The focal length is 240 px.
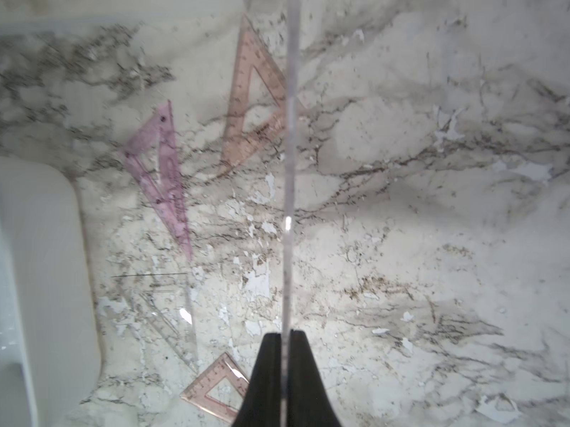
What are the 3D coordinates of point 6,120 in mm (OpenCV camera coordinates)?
(-295, -92, 243)

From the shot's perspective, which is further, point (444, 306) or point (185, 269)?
point (185, 269)

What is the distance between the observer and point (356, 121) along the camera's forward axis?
17.6cm

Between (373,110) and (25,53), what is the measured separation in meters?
0.34

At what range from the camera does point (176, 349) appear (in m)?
0.22

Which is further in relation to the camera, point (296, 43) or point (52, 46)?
point (52, 46)

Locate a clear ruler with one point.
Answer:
(289, 147)

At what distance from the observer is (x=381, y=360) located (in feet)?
0.61

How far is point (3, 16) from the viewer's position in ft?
0.71

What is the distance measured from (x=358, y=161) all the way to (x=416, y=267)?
8.3cm

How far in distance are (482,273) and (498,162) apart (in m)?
0.07

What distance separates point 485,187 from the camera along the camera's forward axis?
164 mm

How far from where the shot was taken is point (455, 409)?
17.8 centimetres

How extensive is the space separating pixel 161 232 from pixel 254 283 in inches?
3.81

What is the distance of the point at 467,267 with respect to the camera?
16.9 cm

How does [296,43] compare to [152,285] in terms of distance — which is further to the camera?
[152,285]

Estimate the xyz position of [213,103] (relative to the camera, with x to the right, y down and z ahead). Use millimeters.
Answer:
(-60, -86, 197)

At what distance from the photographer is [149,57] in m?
0.20
